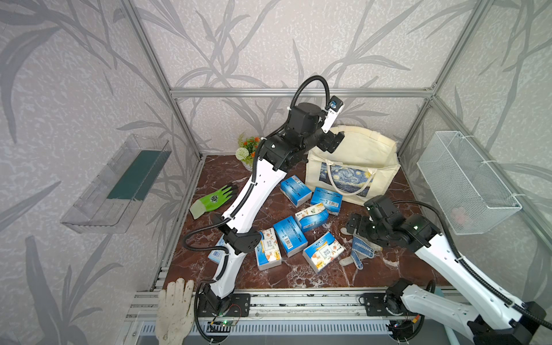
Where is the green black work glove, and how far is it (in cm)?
(218, 199), 102.2 cm
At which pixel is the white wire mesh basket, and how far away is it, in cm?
(472, 195), 63.7 cm
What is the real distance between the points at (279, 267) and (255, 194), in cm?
48.2
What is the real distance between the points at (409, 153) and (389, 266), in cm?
66.4
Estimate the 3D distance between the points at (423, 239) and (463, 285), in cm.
10.5
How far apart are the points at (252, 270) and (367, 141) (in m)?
0.739
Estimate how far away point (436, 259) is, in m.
0.455
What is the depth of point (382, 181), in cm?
87.4
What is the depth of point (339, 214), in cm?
97.3
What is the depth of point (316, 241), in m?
0.834
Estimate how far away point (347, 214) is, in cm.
99.1
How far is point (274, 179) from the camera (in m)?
0.492
